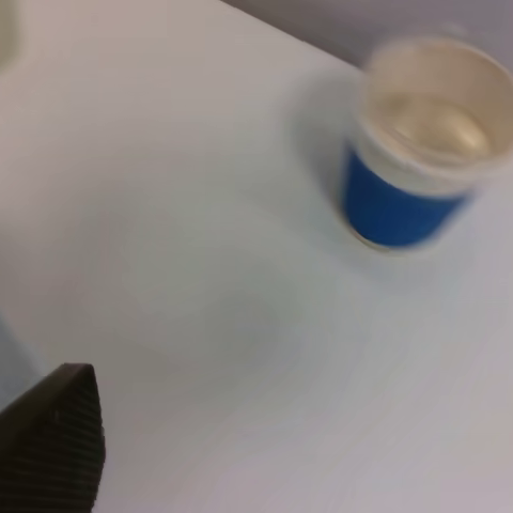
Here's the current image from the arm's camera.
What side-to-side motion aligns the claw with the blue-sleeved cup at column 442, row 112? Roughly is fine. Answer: right: 59 mm
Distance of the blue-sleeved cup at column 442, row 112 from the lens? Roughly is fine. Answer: about 285 mm
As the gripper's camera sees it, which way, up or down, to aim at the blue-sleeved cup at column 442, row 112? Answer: up
